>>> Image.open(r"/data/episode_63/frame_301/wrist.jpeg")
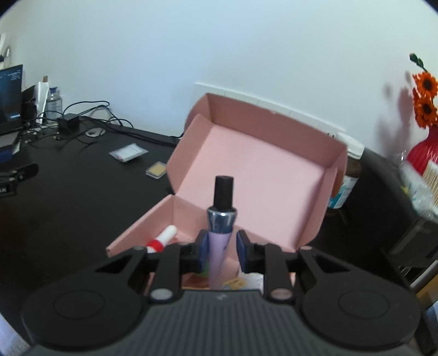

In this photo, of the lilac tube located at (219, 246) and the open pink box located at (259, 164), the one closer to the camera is the lilac tube.
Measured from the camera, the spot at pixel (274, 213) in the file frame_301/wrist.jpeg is 230 millimeters away.
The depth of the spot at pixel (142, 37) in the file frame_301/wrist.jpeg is 421 millimeters.
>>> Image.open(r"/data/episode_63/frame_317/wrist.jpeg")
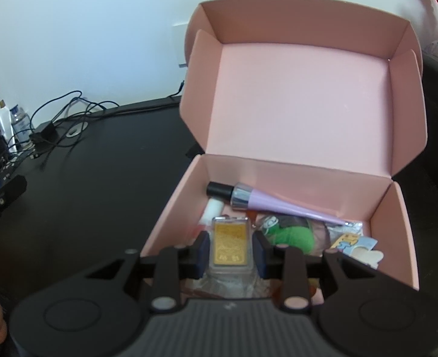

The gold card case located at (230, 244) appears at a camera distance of 137 millimeters.
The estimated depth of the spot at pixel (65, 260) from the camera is 194 millimeters.
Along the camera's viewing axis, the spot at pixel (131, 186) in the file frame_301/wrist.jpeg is 342 millimeters out.
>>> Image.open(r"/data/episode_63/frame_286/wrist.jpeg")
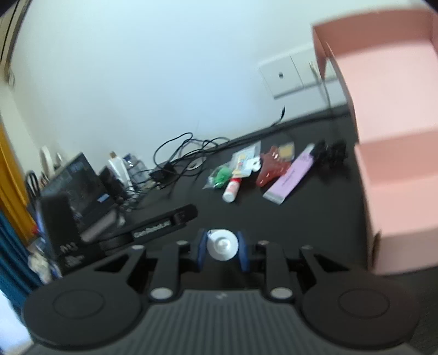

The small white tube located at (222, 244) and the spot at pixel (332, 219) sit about 131 millimeters from each other.
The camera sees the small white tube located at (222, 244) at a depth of 128 millimeters.
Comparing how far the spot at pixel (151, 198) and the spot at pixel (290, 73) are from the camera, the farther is the spot at pixel (151, 198).
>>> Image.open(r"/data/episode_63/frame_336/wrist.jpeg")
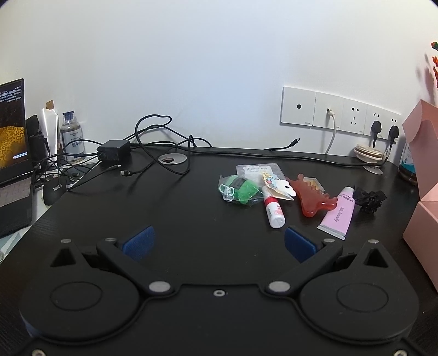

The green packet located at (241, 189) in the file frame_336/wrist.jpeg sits 271 millimeters from the camera.
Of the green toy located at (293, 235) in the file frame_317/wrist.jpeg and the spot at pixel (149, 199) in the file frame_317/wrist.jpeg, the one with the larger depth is the spot at pixel (149, 199) in the file frame_317/wrist.jpeg.
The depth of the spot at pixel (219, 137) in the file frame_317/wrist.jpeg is 190 millimeters.
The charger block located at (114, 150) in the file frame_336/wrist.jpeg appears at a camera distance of 376 millimeters.
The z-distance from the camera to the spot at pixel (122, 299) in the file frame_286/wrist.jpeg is 49 millimeters.
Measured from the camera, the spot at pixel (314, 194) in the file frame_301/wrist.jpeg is 225 millimeters away.
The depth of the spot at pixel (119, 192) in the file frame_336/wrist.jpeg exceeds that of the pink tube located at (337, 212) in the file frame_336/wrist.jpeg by 48 millimeters.
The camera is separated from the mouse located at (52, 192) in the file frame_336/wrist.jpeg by 281 millimeters.
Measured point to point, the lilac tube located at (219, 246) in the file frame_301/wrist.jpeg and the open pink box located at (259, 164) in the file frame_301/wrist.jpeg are 143 millimeters apart.
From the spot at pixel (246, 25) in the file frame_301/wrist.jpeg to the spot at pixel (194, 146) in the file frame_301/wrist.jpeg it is 378 millimeters.
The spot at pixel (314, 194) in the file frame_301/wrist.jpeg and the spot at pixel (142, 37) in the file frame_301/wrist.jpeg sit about 573 millimeters from each other.
